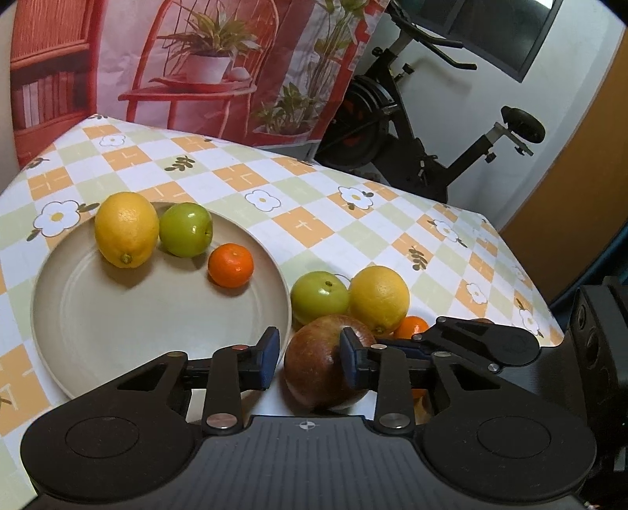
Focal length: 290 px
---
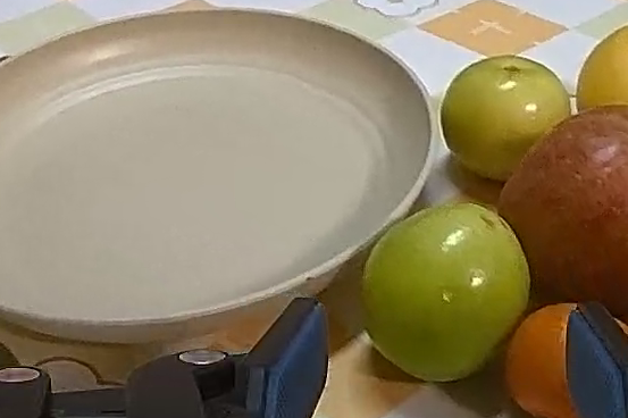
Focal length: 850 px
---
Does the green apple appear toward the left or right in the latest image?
right

